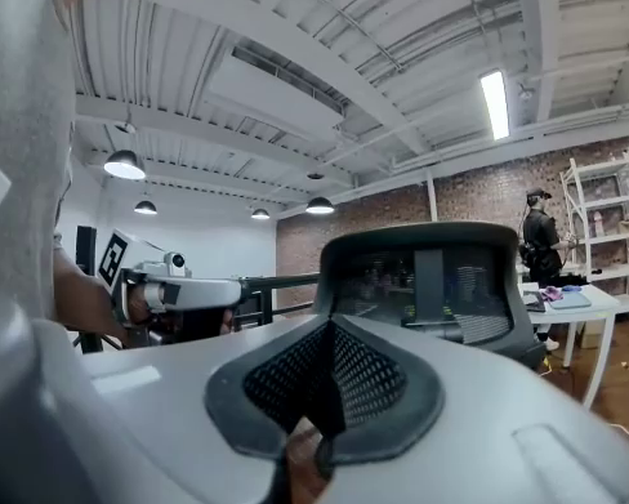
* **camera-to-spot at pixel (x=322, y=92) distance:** 5.9 feet
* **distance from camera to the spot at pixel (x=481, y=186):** 7.7 feet
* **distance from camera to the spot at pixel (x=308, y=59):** 3.9 feet
